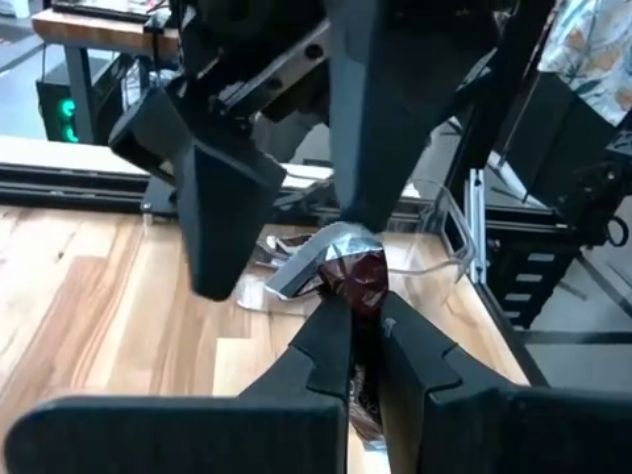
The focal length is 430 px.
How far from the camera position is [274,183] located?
168 mm

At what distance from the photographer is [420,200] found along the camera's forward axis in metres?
0.661

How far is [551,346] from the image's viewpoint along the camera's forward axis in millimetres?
1733

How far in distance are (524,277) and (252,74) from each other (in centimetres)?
65.8

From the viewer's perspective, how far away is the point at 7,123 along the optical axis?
2.535 m

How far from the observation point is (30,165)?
0.581 metres

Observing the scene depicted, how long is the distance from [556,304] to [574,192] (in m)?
1.517

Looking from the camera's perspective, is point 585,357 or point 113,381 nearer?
point 113,381

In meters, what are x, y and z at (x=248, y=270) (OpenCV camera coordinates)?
(-0.080, 0.039, 0.504)

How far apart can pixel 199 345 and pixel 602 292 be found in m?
2.305

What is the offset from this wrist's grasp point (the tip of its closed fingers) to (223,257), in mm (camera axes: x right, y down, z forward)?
(-40, -14, 22)

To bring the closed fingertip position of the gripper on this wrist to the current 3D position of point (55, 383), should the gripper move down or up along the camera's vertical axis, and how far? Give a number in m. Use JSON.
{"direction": "down", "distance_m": 0.102}

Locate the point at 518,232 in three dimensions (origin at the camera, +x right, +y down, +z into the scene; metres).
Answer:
(0.312, -0.007, 0.652)

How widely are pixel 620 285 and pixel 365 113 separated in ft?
8.609

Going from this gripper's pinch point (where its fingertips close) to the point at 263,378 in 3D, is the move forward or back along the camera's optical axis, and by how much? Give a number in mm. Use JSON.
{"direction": "back", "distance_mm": 45}

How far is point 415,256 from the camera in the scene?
0.578m

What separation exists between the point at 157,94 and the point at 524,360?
454 mm

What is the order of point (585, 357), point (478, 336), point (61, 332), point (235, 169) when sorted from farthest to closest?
point (585, 357), point (478, 336), point (61, 332), point (235, 169)

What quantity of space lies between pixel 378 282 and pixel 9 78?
3.865 m

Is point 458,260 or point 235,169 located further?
point 458,260

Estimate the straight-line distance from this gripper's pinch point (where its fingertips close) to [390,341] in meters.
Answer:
0.032

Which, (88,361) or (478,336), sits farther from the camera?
(478,336)

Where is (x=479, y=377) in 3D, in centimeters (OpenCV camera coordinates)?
(2.5, 2.1, 6.4)

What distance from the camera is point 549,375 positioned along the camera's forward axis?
5.232 feet

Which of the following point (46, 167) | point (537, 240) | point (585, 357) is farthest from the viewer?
point (585, 357)

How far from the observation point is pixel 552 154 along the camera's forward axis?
2.599 metres

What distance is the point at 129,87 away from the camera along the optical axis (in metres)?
2.268
